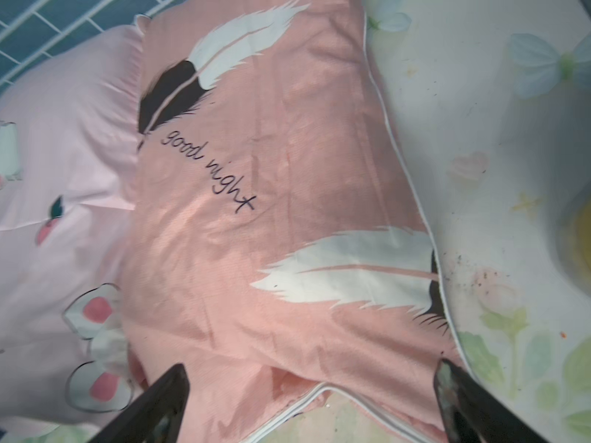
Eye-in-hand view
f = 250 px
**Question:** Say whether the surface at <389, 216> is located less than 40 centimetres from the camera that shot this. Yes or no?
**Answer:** yes

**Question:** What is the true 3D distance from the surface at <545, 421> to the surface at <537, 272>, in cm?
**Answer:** 12.1

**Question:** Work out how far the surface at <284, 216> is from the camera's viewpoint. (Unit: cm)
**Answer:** 24.7

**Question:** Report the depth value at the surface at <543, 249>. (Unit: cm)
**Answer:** 23.6

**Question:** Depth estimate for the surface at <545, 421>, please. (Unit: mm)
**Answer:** 207

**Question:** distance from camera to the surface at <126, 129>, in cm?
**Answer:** 38.7

